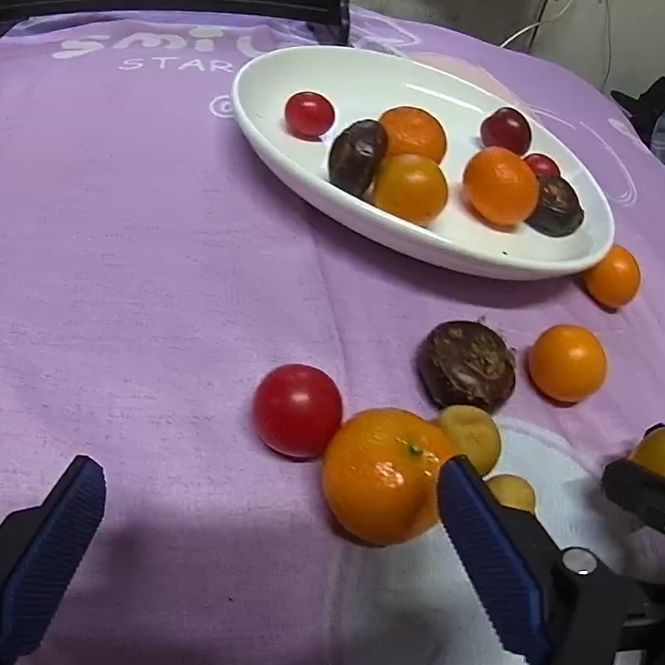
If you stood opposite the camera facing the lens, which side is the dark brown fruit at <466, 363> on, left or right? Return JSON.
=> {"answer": "left"}
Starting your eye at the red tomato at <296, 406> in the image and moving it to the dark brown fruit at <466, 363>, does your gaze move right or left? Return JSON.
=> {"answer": "right"}
